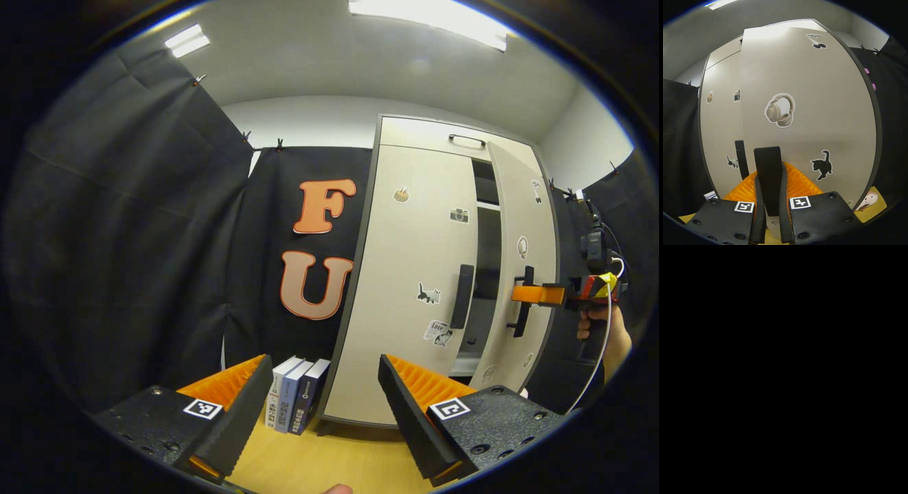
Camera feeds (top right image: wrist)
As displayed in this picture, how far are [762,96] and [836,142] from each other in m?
0.16

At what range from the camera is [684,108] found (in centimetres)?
68.6

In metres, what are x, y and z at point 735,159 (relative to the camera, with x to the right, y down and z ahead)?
(-0.132, 0.113, 0.258)

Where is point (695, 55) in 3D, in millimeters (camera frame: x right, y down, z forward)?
(-1718, -1594, 1198)

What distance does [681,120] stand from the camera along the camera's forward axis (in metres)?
0.67

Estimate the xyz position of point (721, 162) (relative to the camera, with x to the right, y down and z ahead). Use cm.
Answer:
(-19.5, 14.1, 27.6)

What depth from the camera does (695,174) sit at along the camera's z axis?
705mm

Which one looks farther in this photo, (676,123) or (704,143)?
(676,123)

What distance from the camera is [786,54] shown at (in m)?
0.19

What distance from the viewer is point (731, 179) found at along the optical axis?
0.867 feet

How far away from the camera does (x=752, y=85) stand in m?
0.19

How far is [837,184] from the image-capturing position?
0.16 m

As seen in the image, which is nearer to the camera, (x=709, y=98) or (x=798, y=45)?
(x=798, y=45)

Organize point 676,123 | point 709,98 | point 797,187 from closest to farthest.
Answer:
point 797,187, point 709,98, point 676,123

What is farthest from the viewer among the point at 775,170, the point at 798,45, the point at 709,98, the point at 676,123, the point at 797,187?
the point at 676,123

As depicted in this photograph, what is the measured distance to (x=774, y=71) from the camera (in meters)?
0.19

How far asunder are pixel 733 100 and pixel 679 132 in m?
0.93

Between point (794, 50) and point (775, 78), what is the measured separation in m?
0.09

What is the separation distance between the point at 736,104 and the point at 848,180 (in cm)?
32.3

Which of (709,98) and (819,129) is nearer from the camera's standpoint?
(819,129)

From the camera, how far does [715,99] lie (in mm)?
286

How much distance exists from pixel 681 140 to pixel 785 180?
1.11 meters

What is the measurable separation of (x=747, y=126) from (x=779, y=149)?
3.09 inches
